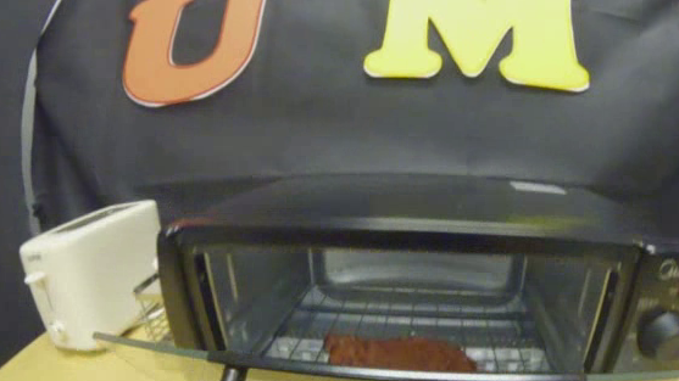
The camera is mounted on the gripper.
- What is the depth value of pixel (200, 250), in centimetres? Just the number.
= 22.8
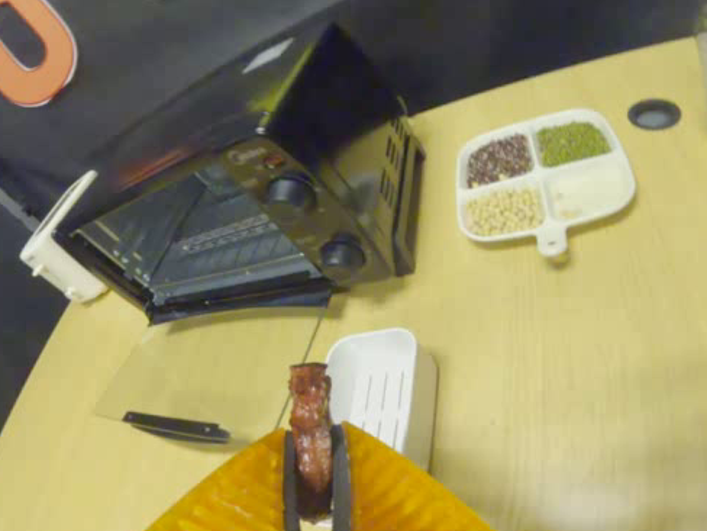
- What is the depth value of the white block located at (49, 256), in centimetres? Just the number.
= 66.2
